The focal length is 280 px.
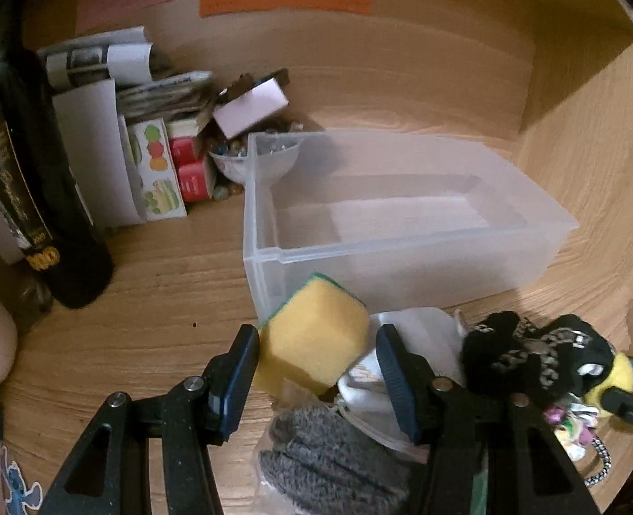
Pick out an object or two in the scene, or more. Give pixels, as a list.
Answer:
- clear bin (407, 223)

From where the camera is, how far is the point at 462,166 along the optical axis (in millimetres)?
274

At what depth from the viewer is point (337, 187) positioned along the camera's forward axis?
0.269 metres

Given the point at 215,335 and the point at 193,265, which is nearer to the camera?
the point at 215,335

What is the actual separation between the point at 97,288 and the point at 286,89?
0.978ft

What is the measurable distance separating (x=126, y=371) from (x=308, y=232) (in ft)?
0.607

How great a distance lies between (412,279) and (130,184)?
0.250m

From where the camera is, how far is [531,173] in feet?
1.199

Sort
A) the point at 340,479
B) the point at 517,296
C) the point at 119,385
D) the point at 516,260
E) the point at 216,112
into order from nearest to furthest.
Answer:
the point at 340,479 < the point at 119,385 < the point at 516,260 < the point at 517,296 < the point at 216,112

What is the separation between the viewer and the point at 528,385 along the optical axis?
2.66 inches

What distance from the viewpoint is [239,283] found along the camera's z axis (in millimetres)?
198

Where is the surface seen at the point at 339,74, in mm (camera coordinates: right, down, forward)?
(28, -229, 288)

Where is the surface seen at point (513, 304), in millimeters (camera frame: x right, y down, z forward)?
(164, 39, 184)

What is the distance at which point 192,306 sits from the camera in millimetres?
180

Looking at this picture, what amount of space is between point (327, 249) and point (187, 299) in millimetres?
125

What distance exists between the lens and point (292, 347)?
0.351ft

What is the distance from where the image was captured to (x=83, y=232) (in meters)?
0.156

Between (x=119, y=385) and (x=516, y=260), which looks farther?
(x=516, y=260)
